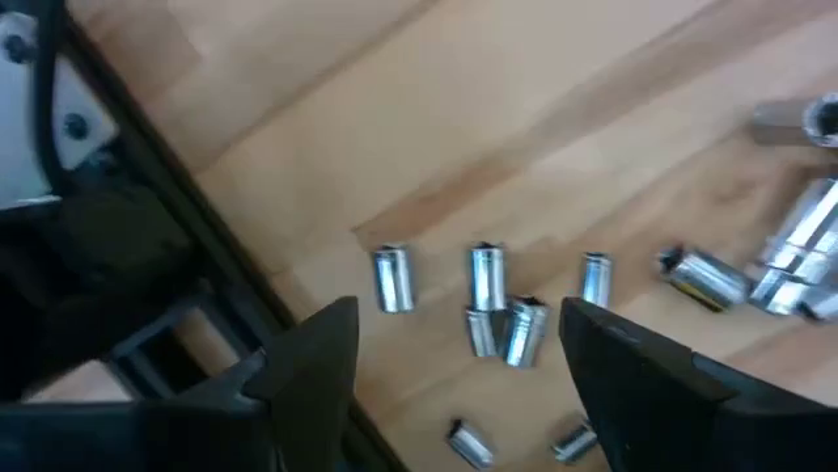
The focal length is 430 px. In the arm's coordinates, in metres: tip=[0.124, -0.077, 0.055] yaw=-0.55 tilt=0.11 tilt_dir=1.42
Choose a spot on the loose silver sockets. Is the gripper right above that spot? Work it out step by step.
Loose silver sockets: pixel (491, 298)
Spot straight below the gripper: (454, 244)
Gap right in the picture ≈ 0.015 m
Gap up in the picture ≈ -0.021 m
Picture right, in the arm's axes = (cos(yaw), sin(yaw)) = (cos(-0.55), sin(-0.55)) = (0.853, -0.523)
Picture up, in the arm's axes = (-sin(yaw), cos(yaw)) = (0.523, 0.853)
Move = gap right · picture right + gap up · picture up = 0.015 · (0.853, -0.523) + (-0.021) · (0.523, 0.853) = (0.002, -0.026) m
New position = tip + move = (0.124, -0.077) + (0.002, -0.026) = (0.126, -0.103) m
Length of the move = √(0.002² + (-0.026)²) = 0.026 m
Lined up (within 0.02 m)? 0.026 ≥ 0.02, so no
